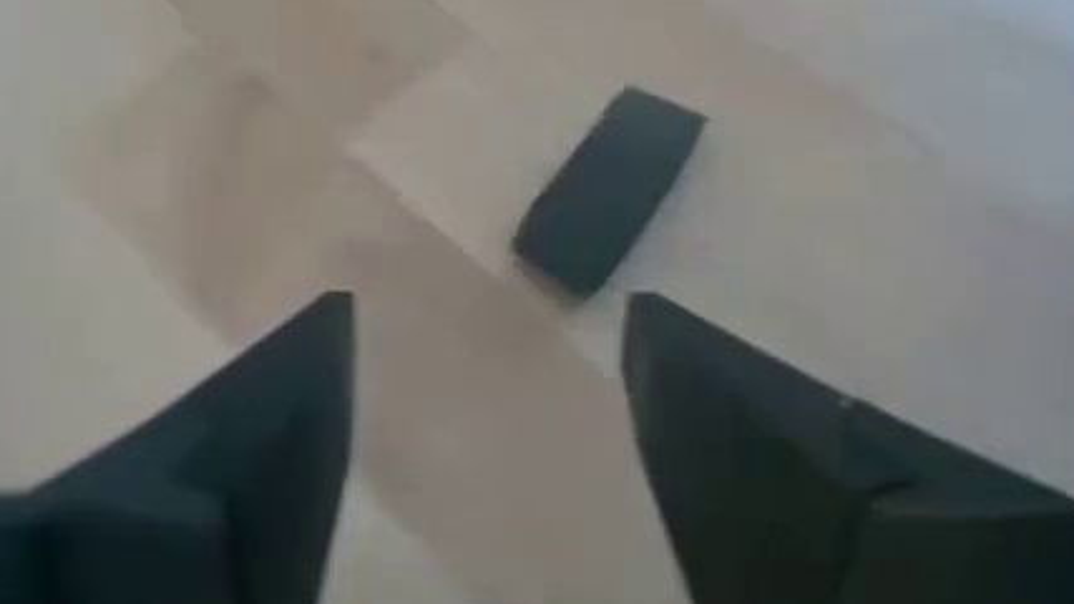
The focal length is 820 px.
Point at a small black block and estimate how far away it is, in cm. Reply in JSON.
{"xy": [599, 202], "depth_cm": 16.5}
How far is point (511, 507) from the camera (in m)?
0.149
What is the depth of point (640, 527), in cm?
14.7
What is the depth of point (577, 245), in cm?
16.5
